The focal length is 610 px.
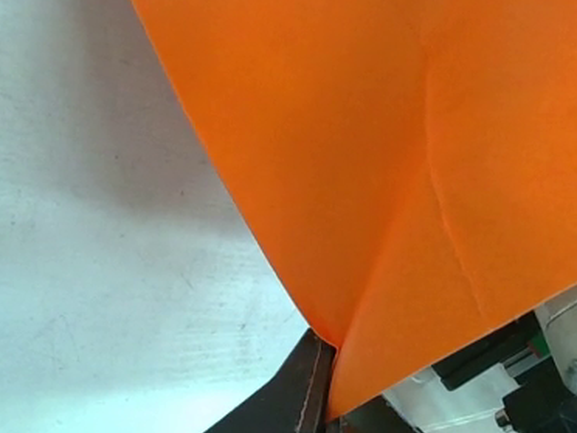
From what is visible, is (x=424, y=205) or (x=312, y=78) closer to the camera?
(x=424, y=205)

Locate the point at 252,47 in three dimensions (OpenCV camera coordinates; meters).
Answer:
(-0.008, -0.038, 0.143)

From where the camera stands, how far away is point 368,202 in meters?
0.123

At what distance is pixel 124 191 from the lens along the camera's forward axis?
0.287 m

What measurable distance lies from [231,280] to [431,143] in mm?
231

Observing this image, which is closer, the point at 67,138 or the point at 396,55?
the point at 396,55

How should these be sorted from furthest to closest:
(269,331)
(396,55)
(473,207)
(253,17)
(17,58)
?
(269,331) > (17,58) > (253,17) > (396,55) > (473,207)

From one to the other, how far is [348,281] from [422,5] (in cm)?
5.6

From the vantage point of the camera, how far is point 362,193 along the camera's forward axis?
12.4cm

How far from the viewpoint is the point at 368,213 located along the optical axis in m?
0.122

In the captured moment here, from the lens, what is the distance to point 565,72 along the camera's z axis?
97 millimetres

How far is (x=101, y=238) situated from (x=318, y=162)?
0.580ft

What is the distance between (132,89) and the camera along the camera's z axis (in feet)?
0.933

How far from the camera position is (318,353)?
121 mm

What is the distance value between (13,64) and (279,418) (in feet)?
0.699

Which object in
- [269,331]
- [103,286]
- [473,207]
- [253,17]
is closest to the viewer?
[473,207]

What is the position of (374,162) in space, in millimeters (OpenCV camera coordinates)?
(18, -11, 124)

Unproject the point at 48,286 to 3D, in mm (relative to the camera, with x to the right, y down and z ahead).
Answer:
(-101, 30, 269)

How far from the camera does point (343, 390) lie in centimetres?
9.8

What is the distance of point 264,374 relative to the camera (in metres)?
0.355

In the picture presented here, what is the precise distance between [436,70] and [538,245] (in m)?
0.042

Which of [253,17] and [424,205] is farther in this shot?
[253,17]

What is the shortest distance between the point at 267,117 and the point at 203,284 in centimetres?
19.5
